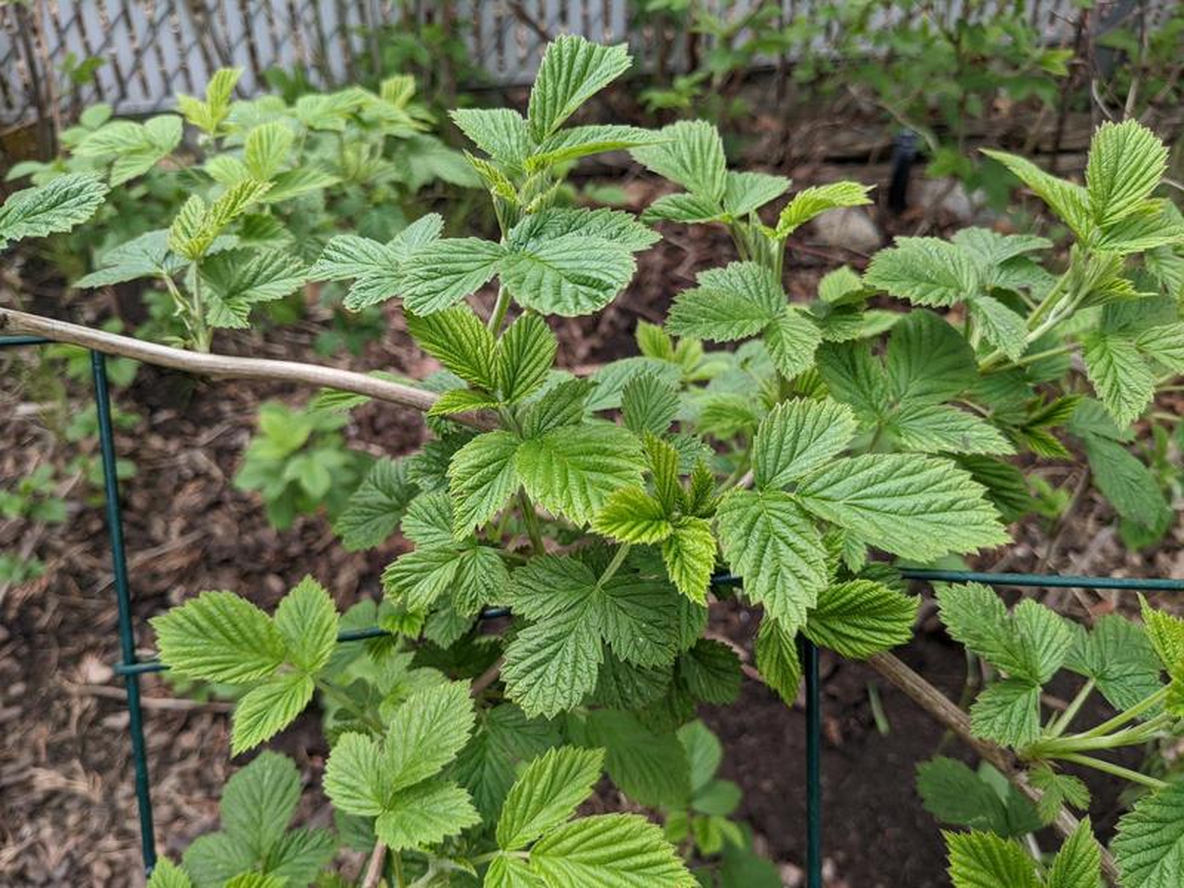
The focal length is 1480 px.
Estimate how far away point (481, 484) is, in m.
0.502
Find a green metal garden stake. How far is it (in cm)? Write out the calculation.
Pixel: (122, 600)
Opposite edges: (95, 351), (148, 870)
Size in the image = √((148 − 95)² + (870 − 351)²) = 522 px
Actual size ≈ 21.3 cm
Distance = focal length × actual size / size in the image = 1480 × 21.3 / 522 = 60.4 cm
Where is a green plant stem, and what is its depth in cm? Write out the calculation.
Pixel: (1115, 770)
Opposite edges: (1060, 757), (1166, 786)
Size in the image = √((1166 − 1060)² + (786 − 757)²) = 110 px
Actual size ≈ 3.9 cm
Distance = focal length × actual size / size in the image = 1480 × 3.9 / 110 = 52.5 cm
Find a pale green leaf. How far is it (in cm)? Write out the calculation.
Pixel: (905, 505)
Opposite edges: (801, 483), (1004, 529)
Size in the image = √((1004 − 801)² + (529 − 483)²) = 208 px
Actual size ≈ 7.0 cm
Distance = focal length × actual size / size in the image = 1480 × 7.0 / 208 = 49.8 cm
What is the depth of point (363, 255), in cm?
52.6
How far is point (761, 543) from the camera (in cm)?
48.6
